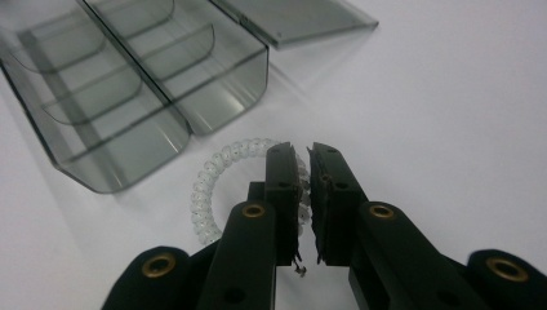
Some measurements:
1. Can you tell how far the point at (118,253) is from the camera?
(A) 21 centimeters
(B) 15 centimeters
B
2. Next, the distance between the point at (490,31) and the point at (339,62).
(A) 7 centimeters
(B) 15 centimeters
B
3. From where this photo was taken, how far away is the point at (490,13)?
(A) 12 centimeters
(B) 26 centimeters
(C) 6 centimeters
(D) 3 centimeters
B
